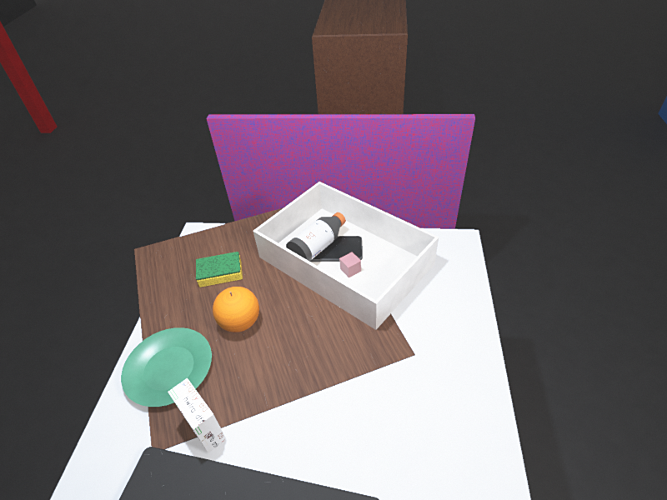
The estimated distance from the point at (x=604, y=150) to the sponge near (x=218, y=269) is 221 centimeters.
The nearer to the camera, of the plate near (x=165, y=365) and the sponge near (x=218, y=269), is the plate.
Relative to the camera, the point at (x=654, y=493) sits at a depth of 118 centimeters.
